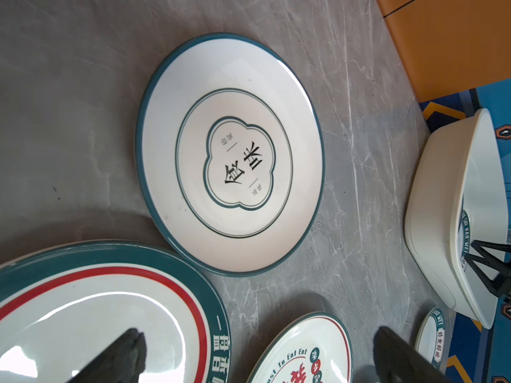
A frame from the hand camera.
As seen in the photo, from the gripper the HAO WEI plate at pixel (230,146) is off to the left.
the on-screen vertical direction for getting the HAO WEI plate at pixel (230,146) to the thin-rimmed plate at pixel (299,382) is down
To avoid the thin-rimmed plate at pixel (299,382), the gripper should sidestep left.
